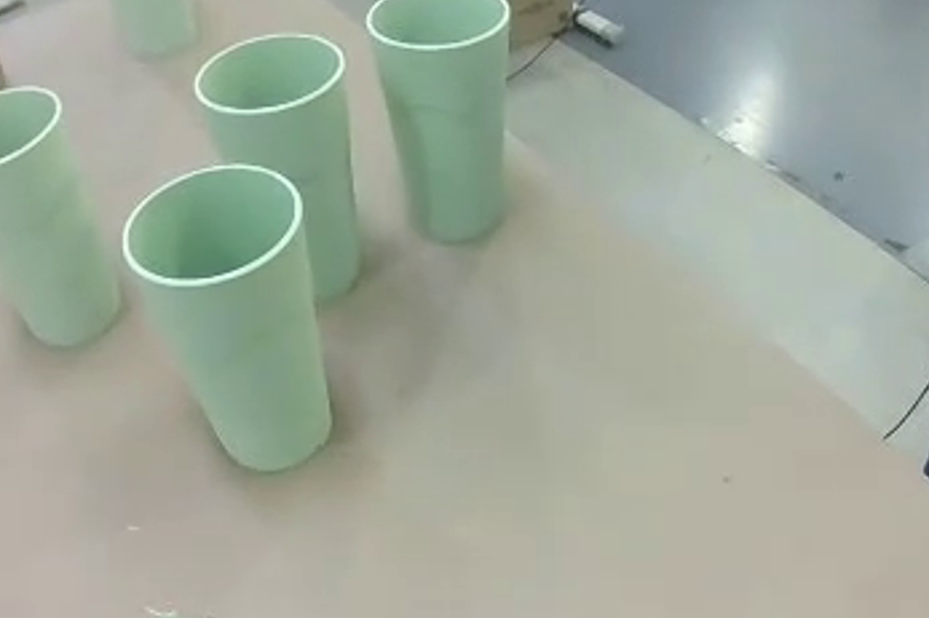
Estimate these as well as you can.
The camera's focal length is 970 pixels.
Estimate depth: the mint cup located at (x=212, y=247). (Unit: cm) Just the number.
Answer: 50.5
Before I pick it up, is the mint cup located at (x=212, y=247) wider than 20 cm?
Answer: no
